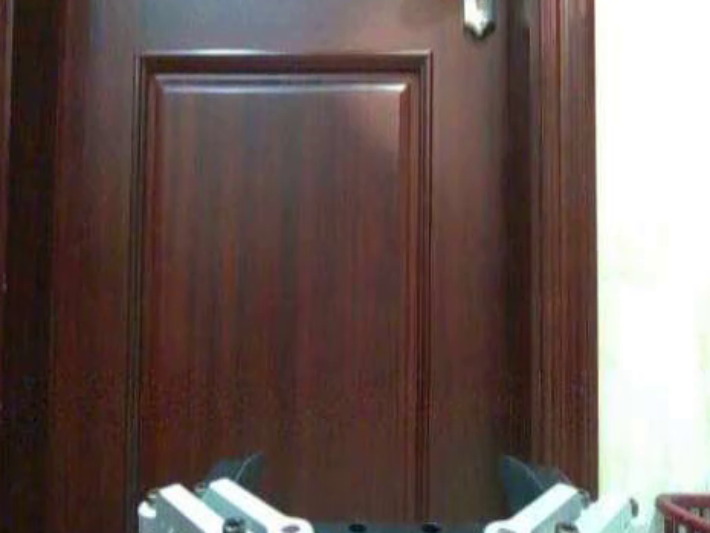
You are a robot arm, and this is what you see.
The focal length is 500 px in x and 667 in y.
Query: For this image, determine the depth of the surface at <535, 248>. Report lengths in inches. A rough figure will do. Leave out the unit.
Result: 24
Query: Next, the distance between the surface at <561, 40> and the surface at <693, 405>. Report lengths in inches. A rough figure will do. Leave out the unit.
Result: 15
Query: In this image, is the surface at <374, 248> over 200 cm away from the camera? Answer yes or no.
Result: No.
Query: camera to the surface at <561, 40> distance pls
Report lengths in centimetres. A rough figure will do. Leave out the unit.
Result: 62
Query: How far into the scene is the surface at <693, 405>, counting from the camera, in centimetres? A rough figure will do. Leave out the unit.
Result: 59
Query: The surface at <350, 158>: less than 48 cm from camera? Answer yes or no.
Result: No.
